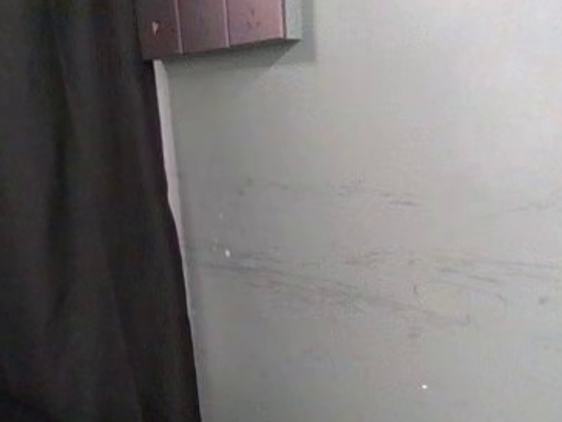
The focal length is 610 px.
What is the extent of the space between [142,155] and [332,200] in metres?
0.32

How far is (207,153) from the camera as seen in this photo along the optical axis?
94.1 centimetres

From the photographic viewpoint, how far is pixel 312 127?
82.1 centimetres

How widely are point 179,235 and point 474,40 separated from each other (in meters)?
0.53

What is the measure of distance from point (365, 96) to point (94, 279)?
505 mm

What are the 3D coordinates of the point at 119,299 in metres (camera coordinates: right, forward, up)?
(-0.265, 0.976, -0.144)

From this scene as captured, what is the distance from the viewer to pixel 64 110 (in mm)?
897

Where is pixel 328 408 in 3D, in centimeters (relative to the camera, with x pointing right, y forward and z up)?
(7.0, 88.6, -29.3)

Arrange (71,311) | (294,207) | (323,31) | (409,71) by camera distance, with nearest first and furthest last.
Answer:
(409,71)
(323,31)
(294,207)
(71,311)

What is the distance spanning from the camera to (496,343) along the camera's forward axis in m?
0.72

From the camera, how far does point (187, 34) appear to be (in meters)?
0.87

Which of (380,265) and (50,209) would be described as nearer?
(380,265)

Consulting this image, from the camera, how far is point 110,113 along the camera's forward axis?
3.031 ft

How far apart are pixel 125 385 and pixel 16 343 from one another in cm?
19.8

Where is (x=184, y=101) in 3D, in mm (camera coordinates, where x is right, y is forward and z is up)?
(-150, 948, 168)

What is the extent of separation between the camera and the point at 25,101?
864 mm

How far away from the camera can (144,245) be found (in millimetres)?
965

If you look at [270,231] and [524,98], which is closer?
[524,98]

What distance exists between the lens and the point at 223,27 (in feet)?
2.72

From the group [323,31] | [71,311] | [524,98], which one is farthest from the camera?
[71,311]

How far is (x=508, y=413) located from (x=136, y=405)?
0.60 meters

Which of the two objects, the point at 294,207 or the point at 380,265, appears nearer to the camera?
the point at 380,265

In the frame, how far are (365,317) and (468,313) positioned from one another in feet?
0.46
